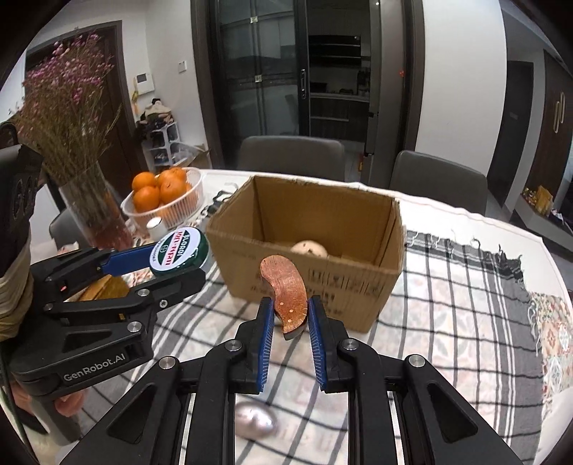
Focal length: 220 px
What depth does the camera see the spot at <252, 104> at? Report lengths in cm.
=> 138.6 centimeters
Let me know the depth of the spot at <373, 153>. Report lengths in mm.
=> 1485 millimeters
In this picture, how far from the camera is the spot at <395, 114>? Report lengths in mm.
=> 1204 millimeters
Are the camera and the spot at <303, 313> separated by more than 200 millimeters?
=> No
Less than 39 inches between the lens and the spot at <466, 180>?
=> Yes
